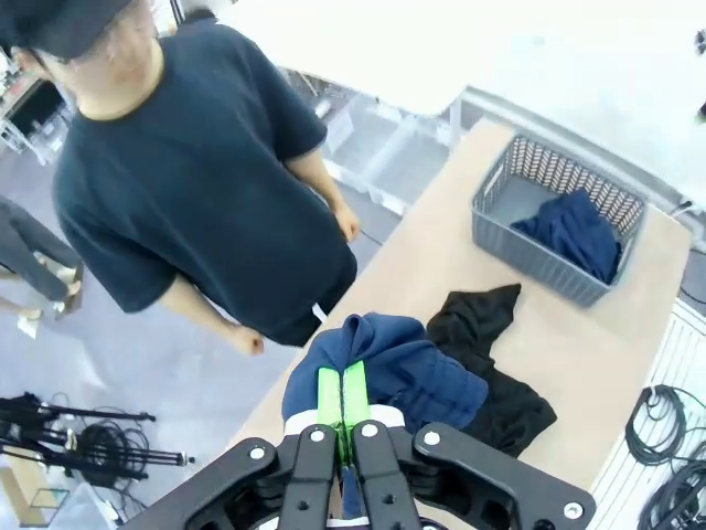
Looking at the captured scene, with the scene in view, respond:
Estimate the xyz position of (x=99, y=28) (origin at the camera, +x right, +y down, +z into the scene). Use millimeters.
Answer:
(-236, -224, 271)

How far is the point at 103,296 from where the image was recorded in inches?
80.36

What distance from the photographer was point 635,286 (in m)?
0.659

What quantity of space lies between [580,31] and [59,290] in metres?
3.054

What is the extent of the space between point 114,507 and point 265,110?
1977 millimetres

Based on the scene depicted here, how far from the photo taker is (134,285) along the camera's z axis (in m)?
0.609

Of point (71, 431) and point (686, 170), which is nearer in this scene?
point (71, 431)

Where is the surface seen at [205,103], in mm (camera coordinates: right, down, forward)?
(-204, -230, 500)

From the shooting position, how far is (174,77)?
0.459 meters

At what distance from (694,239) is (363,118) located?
6.351ft

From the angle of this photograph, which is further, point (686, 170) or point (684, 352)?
point (686, 170)

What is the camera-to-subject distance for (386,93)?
100.2 cm

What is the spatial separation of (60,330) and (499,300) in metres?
2.511

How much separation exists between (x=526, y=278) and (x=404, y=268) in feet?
0.795

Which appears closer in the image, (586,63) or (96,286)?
(586,63)

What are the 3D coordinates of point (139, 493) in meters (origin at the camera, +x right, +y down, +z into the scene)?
(-1.028, 1.091, 1.517)

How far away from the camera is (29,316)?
2.040m

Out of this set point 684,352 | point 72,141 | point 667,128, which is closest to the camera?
point 72,141

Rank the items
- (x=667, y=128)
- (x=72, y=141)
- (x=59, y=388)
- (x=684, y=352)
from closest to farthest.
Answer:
(x=72, y=141), (x=684, y=352), (x=667, y=128), (x=59, y=388)

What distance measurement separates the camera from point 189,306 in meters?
0.751

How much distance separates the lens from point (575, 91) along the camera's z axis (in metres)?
1.581

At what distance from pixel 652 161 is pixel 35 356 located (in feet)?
12.337

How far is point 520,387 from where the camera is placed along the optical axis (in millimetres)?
624
